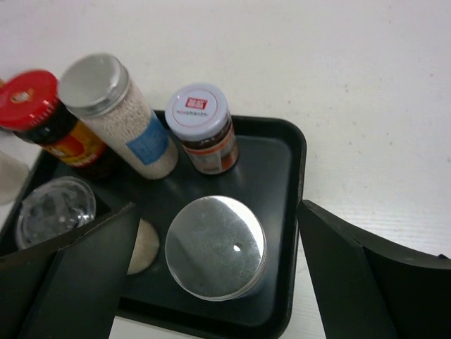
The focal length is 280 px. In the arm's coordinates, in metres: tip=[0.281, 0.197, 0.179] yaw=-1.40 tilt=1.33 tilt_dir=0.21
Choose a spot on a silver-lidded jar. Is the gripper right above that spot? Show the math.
Silver-lidded jar: at (215, 247)
Spot straight below the gripper: (222, 215)
Error right in the image ~ -0.004 m
Error up in the image ~ -0.018 m
Image right, in the arm's axes = (cos(yaw), sin(yaw)) = (cos(-1.40), sin(-1.40)) = (0.170, -0.985)
Image up, in the arm's axes = (-sin(yaw), cos(yaw)) = (0.985, 0.170)
Move = error right * image right + error up * image up = -0.004 * (0.170, -0.985) + (-0.018) * (0.985, 0.170) = (-0.018, 0.001) m
Target = tip + move = (0.281, 0.197) + (-0.018, 0.001) = (0.263, 0.198) m
Length of the move = sqrt((-0.018)**2 + 0.001**2) = 0.018 m
Lined up (within 0.02 m)? 0.018 < 0.02, so yes
